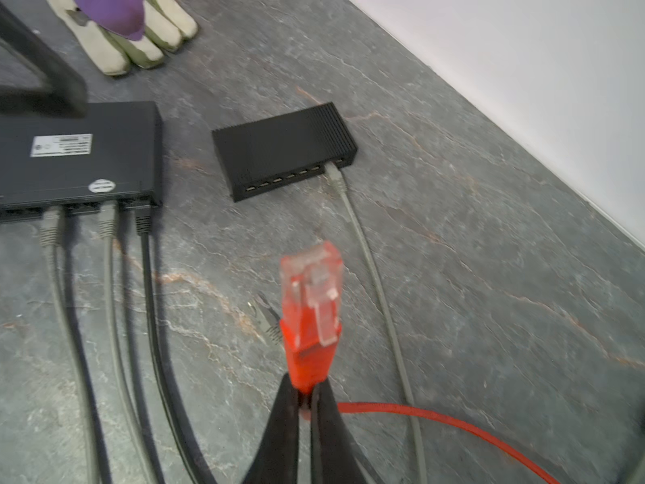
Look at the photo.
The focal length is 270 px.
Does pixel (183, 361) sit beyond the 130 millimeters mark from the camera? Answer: Yes
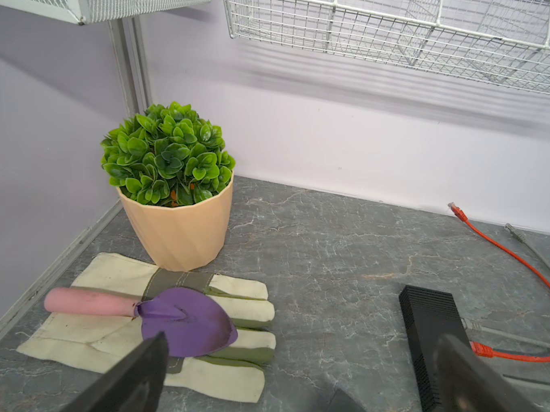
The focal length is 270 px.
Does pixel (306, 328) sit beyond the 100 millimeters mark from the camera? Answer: Yes
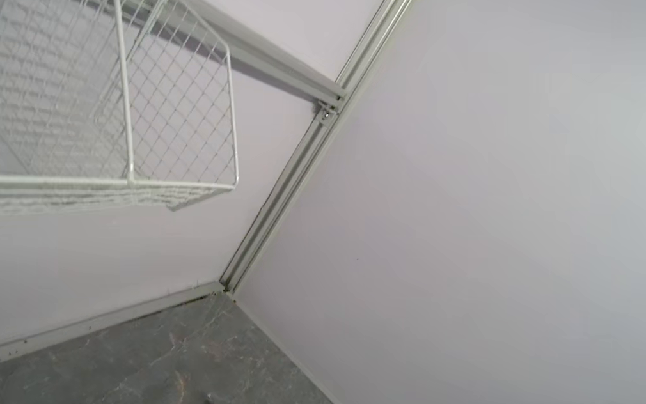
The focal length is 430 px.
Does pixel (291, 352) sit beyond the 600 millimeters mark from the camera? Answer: Yes
